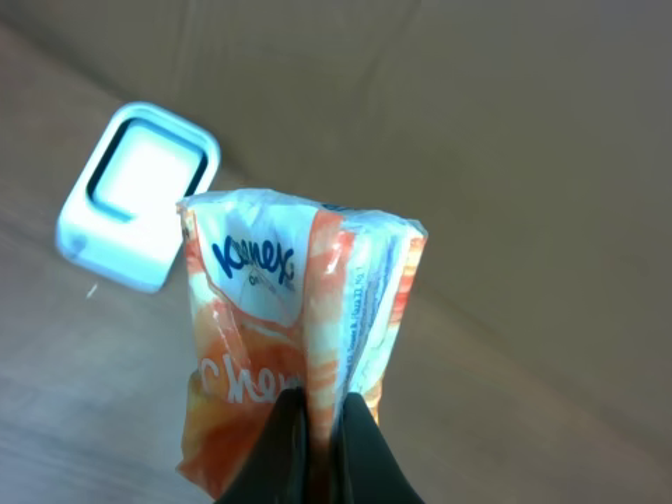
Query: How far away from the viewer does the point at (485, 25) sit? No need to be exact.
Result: The point at (485, 25) sits about 0.28 m away.
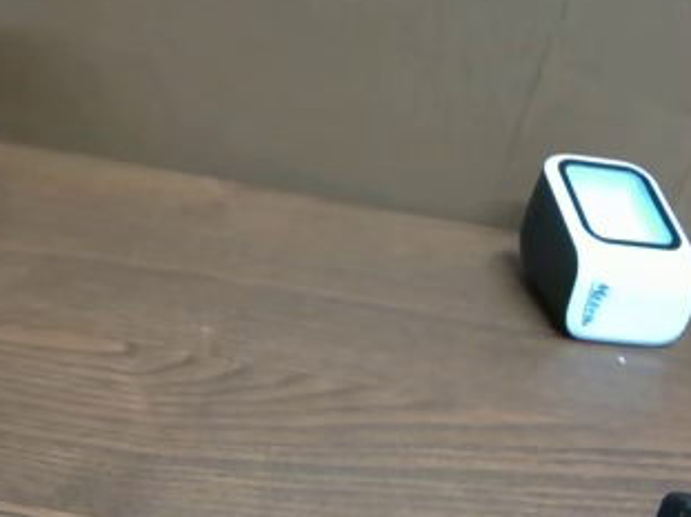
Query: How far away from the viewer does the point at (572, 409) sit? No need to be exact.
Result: The point at (572, 409) sits about 0.43 m away.
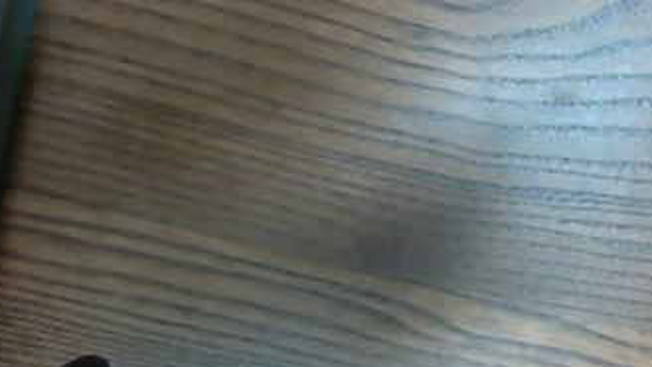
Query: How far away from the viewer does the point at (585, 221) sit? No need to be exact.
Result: The point at (585, 221) sits about 0.22 m away.
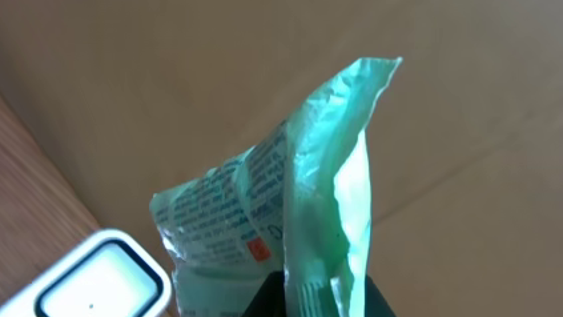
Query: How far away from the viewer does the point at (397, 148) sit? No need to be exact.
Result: The point at (397, 148) sits about 0.35 m away.
